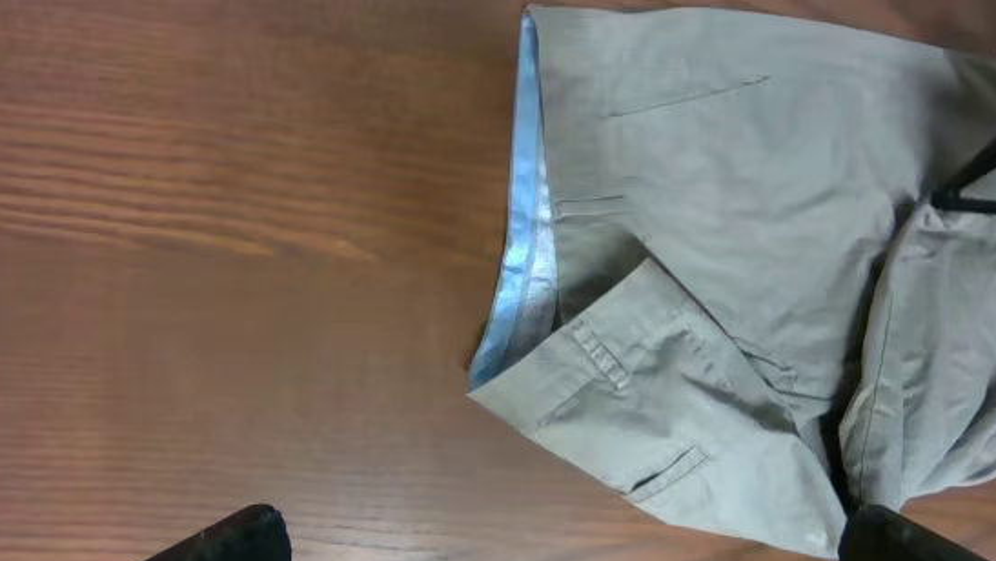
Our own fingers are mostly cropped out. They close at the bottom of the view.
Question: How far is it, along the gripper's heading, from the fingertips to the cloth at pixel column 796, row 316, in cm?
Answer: 32.8 cm forward.

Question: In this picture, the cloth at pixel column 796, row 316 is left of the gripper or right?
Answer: Right, judging by the image.

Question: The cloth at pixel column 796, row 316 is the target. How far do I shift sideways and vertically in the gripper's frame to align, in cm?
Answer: Move the gripper 17.0 cm right and 11.2 cm down.

